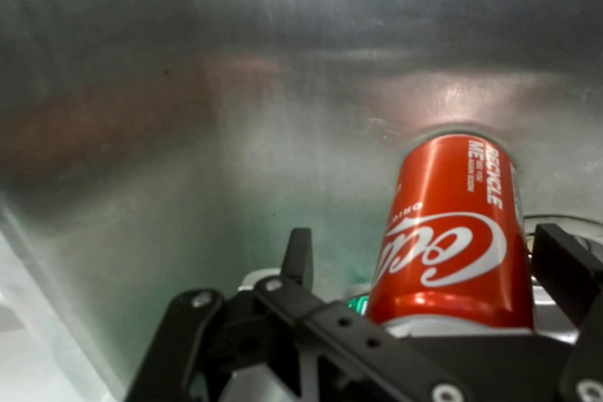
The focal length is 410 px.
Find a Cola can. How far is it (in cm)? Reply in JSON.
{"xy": [452, 276], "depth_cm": 12.7}
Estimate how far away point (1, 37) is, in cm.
9.6
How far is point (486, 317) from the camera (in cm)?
11.9
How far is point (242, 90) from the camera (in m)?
0.189
